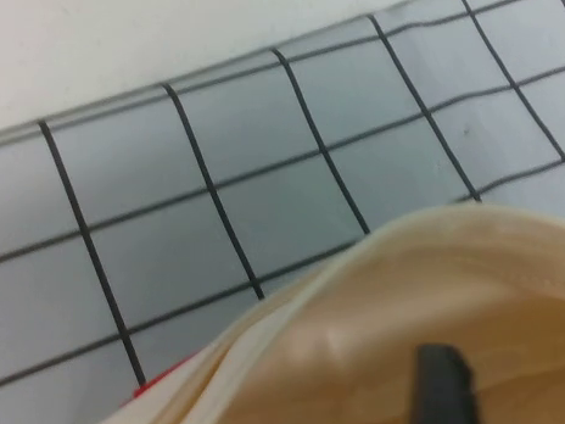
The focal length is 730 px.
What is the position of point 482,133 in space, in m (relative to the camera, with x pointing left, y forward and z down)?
(-0.104, 0.379, -0.041)

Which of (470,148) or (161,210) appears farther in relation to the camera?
(470,148)

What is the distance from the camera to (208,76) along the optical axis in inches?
14.19

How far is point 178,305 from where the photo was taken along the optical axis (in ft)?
1.002

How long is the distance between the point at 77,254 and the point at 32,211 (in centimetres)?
2.8

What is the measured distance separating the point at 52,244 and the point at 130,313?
4.4 centimetres

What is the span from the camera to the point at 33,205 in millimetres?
316

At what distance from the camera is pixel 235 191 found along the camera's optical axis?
336 mm

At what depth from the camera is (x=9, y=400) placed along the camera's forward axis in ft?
0.901

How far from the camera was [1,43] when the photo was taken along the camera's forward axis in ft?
0.884

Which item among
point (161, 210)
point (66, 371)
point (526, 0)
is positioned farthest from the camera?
point (526, 0)

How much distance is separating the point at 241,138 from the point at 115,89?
0.061 meters

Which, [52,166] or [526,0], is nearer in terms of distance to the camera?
[52,166]

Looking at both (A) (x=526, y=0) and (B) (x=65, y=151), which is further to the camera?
(A) (x=526, y=0)

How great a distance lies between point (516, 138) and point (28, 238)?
24.5 centimetres

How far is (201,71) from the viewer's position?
14.17 inches

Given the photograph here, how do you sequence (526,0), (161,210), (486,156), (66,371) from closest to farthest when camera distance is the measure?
(66,371) → (161,210) → (486,156) → (526,0)

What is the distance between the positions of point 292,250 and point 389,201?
5.5cm

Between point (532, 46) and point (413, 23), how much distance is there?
74 millimetres

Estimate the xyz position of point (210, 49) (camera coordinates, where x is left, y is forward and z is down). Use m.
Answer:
(0.033, 0.341, -0.075)

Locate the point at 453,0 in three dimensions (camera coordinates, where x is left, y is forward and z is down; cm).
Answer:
(-9.6, 41.4, -11.9)

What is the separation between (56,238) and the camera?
1.016 feet

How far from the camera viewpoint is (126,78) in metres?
0.331
